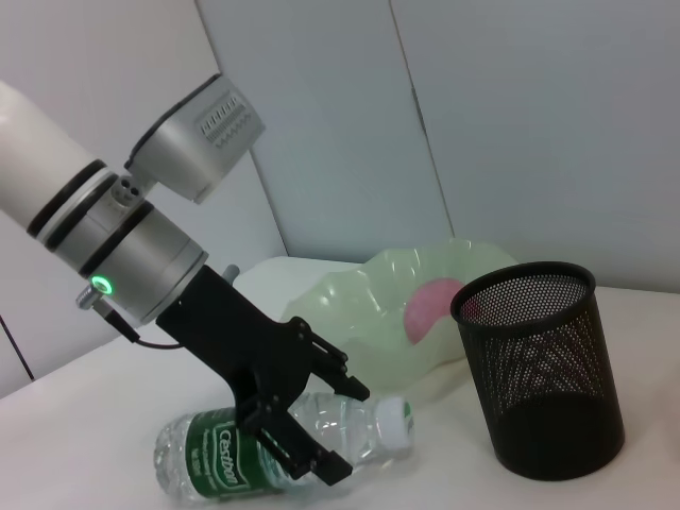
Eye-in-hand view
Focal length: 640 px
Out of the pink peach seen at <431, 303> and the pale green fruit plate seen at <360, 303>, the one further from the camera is the pale green fruit plate.
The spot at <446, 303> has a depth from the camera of 53 centimeters.
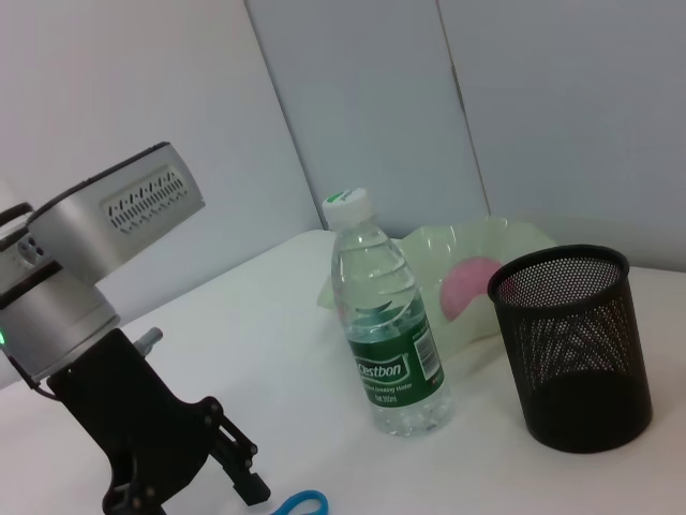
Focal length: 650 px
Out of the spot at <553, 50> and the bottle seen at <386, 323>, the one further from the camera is the spot at <553, 50>.
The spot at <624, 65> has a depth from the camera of 52 centimeters.
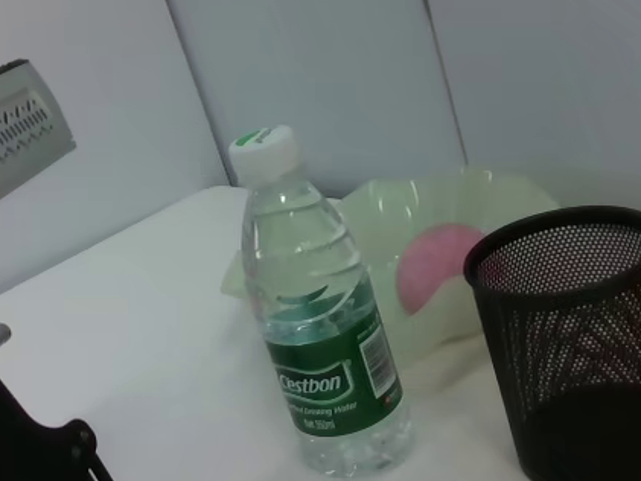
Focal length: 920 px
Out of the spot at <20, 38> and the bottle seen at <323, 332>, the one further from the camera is the spot at <20, 38>.
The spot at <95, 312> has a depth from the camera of 78 centimeters.
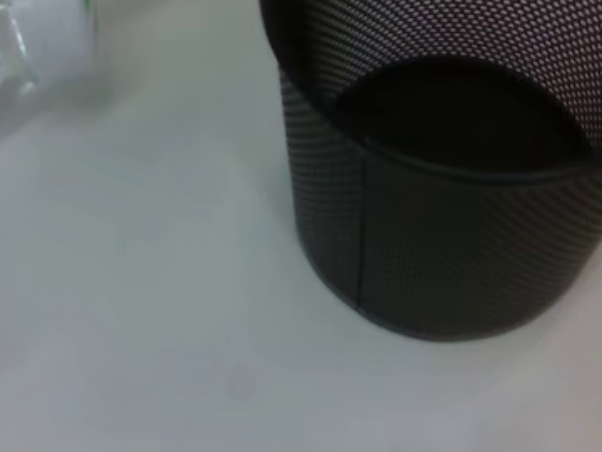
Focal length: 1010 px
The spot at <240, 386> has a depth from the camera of 25 centimeters.
